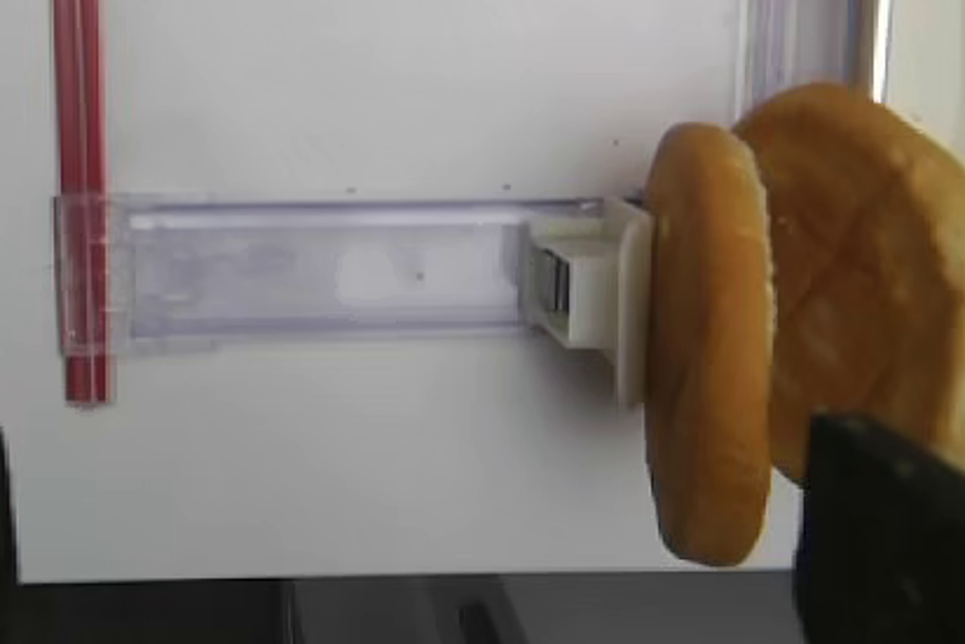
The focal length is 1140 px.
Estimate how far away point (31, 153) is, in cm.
27.5
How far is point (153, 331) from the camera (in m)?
0.284
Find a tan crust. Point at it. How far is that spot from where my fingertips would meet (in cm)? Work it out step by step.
Where the fingertips would meet: at (410, 501), depth ≈ 12.1 cm
Tan crust: at (713, 279), depth ≈ 20.1 cm
Forward = object depth − fingertip depth = 20.1 − 12.1 = 8.0 cm
Right of the fingertips ≈ 5.4 cm
Down from the fingertips ≈ -2.1 cm
Straight-line distance = √(forward² + right² + down²) = √(8.0² + 5.4² + (-2.1)²) = 9.9 cm
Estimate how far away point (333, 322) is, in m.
0.288
